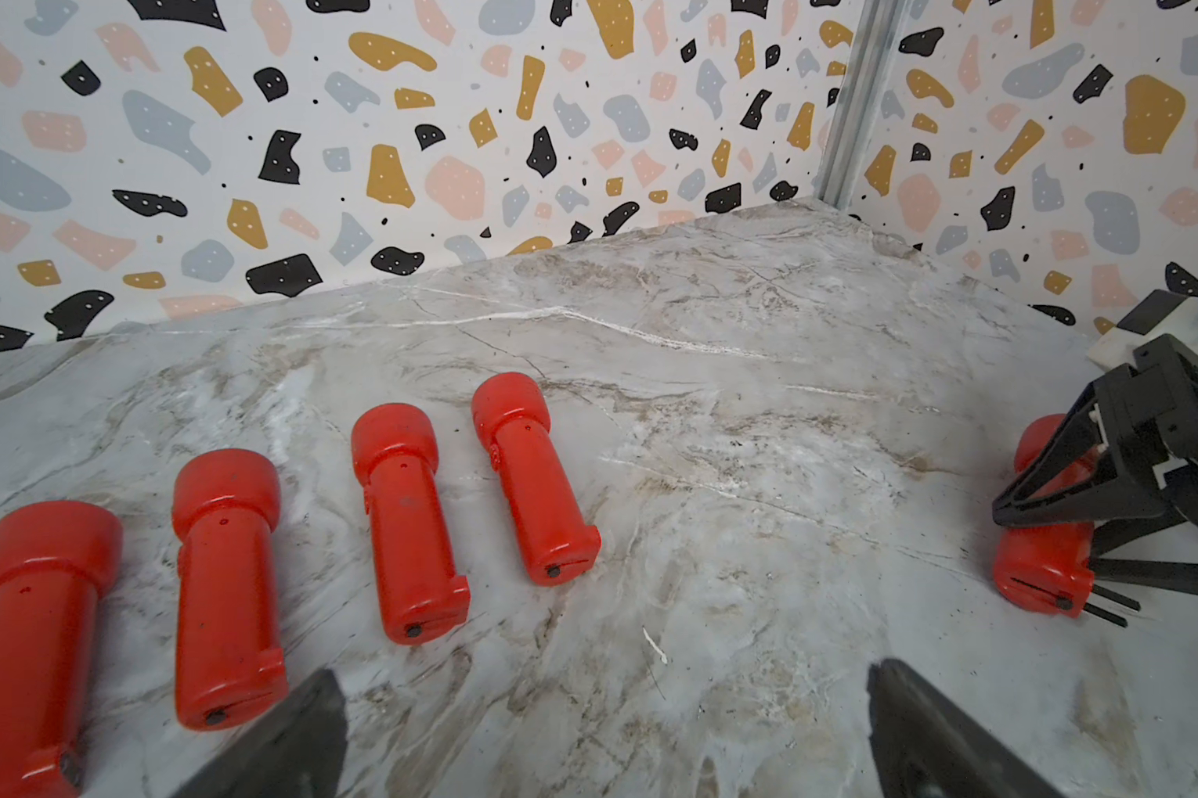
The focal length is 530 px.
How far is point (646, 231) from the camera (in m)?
0.591
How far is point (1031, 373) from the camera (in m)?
0.421
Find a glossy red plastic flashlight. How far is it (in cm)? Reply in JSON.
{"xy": [229, 654], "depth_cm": 20.8}
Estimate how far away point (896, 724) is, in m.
0.086
